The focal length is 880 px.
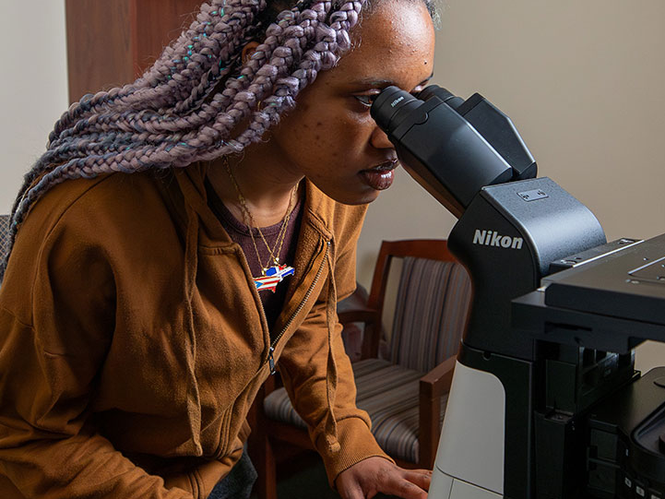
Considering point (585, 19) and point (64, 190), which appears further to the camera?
point (585, 19)

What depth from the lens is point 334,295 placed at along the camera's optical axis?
4.15ft

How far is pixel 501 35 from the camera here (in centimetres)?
262

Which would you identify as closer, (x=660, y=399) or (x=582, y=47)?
(x=660, y=399)

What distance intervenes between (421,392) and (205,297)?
1.16m

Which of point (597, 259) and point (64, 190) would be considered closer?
point (597, 259)

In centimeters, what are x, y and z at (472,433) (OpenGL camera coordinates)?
(10, -13, -64)

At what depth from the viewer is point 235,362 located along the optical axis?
3.38 ft

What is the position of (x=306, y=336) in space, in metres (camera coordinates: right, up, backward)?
(-0.04, -0.13, -1.27)

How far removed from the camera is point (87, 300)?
0.89 m

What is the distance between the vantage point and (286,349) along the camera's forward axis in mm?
1256

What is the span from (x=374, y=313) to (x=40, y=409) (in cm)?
183

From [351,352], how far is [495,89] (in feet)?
3.01

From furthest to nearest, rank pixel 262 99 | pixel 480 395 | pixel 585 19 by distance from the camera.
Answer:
pixel 585 19
pixel 262 99
pixel 480 395

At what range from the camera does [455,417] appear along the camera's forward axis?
65cm

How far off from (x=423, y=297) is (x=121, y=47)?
3.69 ft

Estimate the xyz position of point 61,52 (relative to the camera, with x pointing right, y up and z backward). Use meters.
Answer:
(-0.79, 0.58, -2.60)

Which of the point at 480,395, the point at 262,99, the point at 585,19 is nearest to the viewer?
the point at 480,395

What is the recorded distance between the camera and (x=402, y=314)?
269 cm

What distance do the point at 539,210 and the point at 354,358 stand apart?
82.2 inches

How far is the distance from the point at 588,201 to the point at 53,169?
184cm

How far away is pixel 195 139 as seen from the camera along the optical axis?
87 centimetres

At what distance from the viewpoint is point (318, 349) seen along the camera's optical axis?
126 centimetres
